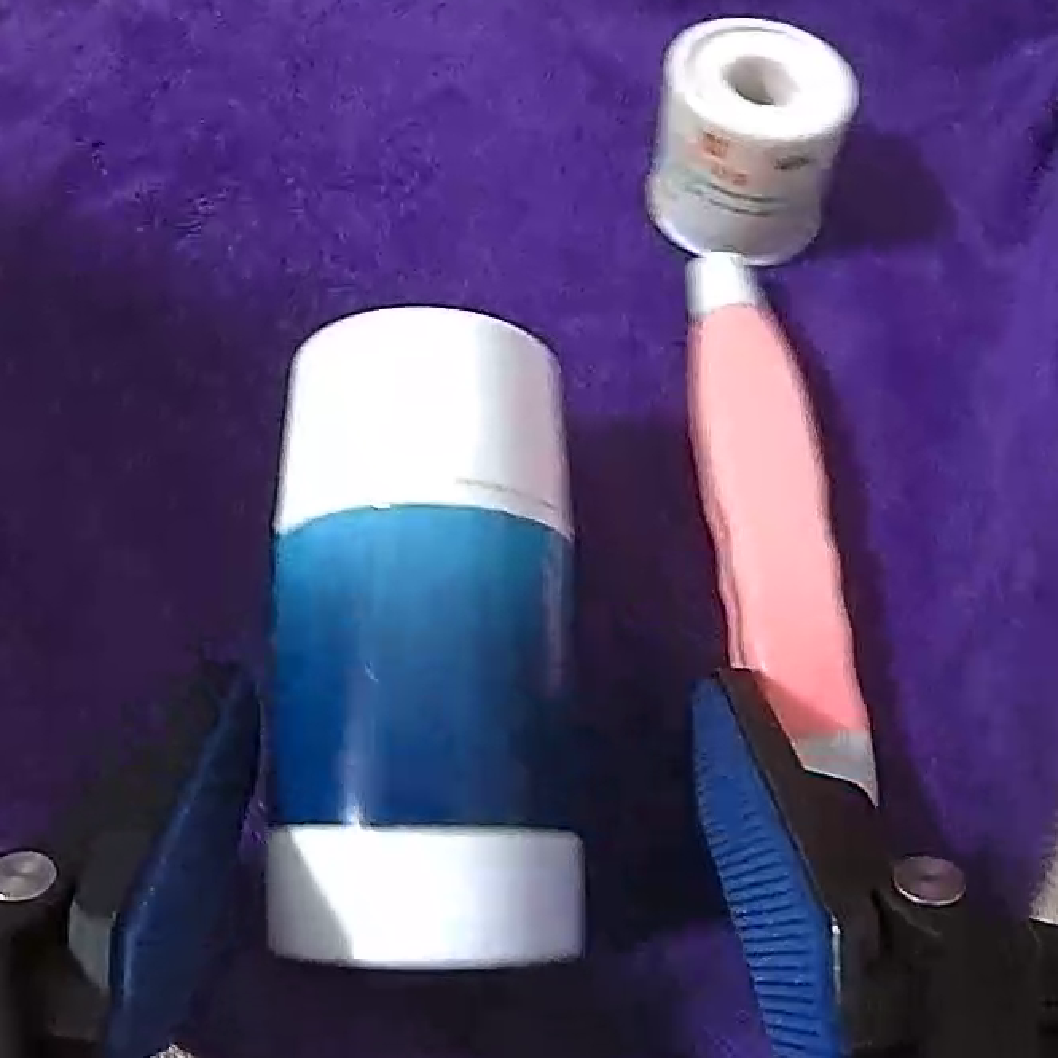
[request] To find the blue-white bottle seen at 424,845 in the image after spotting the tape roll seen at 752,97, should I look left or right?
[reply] left
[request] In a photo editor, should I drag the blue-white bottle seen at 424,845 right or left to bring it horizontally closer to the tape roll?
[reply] right
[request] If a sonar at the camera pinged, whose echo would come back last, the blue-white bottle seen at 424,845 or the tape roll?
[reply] the tape roll
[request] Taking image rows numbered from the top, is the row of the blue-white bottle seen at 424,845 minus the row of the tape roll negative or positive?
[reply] positive
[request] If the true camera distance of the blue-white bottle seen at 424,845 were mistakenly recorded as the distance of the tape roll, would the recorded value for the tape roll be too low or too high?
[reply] too low
